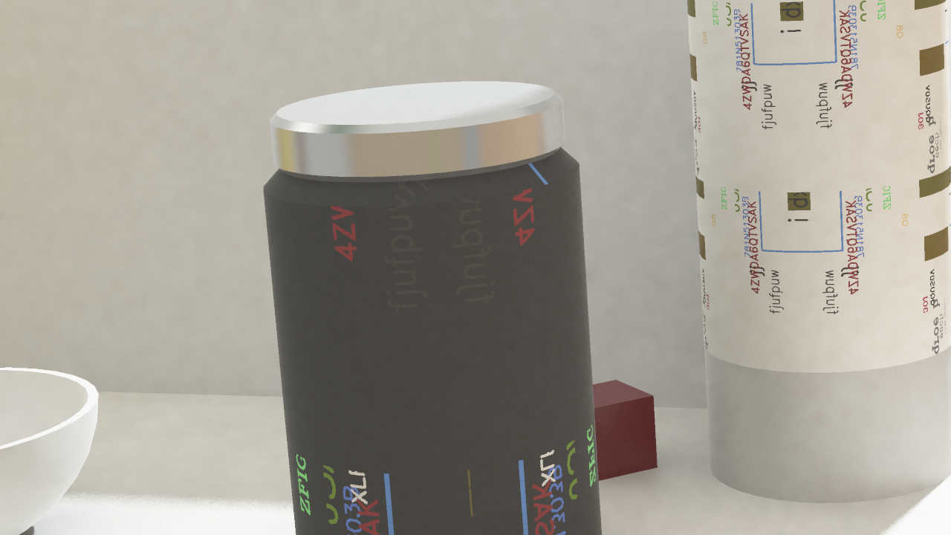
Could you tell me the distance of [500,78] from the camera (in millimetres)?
720

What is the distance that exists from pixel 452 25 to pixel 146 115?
4.91 inches

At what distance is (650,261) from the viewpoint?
0.72 m

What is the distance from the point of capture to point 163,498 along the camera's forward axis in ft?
2.20

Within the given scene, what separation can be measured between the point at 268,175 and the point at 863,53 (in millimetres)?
249

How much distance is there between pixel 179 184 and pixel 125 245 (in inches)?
1.33

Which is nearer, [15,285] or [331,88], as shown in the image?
[331,88]

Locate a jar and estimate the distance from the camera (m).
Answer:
(432, 313), 0.532 m

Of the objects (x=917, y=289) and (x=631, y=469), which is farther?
(x=631, y=469)

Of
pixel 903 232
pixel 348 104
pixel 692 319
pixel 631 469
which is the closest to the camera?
pixel 348 104

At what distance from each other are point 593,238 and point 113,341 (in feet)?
0.64

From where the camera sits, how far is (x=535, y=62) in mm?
715

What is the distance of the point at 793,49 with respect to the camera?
592 mm

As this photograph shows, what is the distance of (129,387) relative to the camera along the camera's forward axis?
0.80m

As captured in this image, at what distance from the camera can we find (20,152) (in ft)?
2.59

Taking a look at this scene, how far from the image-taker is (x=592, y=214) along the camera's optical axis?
721 millimetres

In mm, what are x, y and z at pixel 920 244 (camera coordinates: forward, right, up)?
(611, 130, 7)

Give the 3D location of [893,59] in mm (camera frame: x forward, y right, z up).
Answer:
(594, 118, 59)
